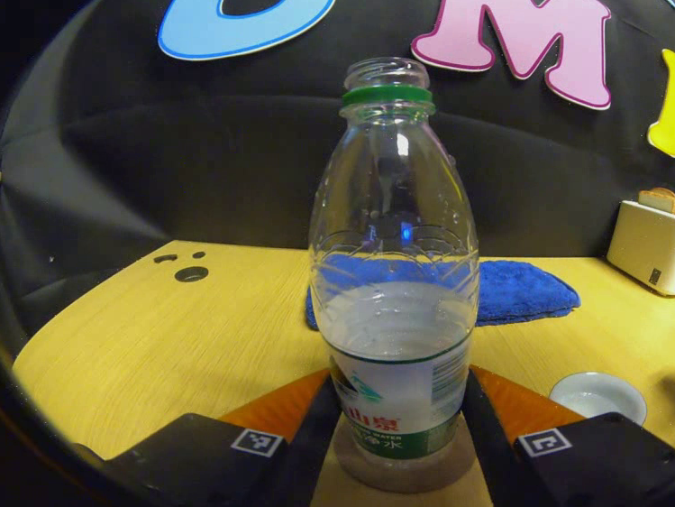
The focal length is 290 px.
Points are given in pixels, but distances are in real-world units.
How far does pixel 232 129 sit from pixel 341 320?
402 millimetres

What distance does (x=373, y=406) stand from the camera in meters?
0.093

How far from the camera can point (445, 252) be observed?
0.260 ft

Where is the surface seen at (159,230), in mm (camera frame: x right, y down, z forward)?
(-360, -44, 494)

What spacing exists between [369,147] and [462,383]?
4.11 inches

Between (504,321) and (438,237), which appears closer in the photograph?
(438,237)

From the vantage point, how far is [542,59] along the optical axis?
10.08 inches

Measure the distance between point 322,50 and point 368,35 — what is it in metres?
0.067

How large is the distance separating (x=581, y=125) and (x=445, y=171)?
1.560 ft

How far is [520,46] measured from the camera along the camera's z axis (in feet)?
0.823

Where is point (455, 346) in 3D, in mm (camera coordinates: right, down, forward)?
(37, 35, 84)

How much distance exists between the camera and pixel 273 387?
22.3 centimetres

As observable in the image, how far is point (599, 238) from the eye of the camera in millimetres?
414

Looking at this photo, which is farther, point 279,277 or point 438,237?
point 279,277

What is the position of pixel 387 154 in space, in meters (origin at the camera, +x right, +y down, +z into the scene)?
(0.014, -0.032, 0.077)

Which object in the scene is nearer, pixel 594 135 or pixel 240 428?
pixel 240 428

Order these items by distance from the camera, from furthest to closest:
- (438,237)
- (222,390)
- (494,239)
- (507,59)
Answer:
(494,239) > (507,59) > (222,390) > (438,237)

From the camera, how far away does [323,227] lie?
0.090 meters

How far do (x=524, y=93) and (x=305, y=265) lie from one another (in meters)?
0.457

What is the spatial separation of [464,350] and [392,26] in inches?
16.81

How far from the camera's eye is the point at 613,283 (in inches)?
13.60

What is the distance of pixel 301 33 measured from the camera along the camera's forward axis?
0.934ft

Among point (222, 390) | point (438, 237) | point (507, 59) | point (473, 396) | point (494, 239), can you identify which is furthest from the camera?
point (494, 239)
